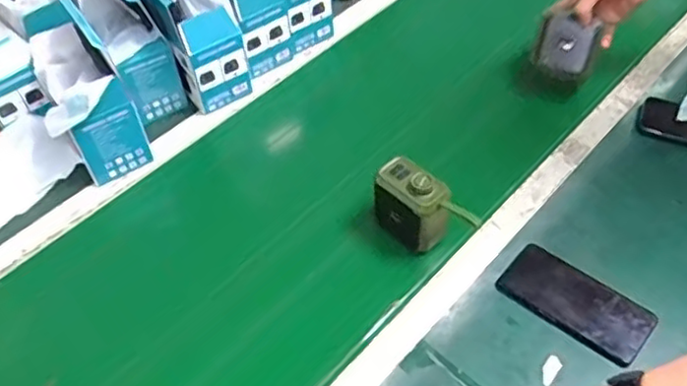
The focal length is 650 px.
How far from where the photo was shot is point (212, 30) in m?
0.88

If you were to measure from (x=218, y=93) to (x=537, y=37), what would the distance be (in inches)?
18.59

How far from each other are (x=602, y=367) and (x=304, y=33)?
652mm

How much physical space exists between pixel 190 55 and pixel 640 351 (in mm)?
665

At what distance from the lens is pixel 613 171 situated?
859mm

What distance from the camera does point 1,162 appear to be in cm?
86.6

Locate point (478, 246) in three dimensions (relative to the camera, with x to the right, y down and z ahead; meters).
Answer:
(0.163, 0.064, 0.774)

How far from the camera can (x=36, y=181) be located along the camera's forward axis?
85.4 cm

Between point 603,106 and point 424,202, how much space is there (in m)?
0.38

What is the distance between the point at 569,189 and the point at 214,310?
0.52 meters

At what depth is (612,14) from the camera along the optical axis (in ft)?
2.98

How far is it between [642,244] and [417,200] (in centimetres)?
28.9

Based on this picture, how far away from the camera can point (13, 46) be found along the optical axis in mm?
875

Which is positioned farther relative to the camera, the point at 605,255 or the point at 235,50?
the point at 235,50

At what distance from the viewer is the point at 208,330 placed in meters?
0.93

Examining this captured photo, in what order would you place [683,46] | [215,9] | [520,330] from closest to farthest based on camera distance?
[520,330], [215,9], [683,46]

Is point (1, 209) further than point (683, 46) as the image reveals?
No

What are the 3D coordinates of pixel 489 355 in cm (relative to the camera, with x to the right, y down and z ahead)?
(15.6, 17.3, 68.5)

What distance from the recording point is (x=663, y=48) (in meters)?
0.99

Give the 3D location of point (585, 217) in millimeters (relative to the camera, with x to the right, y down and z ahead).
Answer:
(300, 30, 798)

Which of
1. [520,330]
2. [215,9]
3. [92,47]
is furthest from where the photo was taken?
[215,9]

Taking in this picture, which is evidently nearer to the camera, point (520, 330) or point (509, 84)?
point (520, 330)

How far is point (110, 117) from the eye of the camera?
32.14 inches
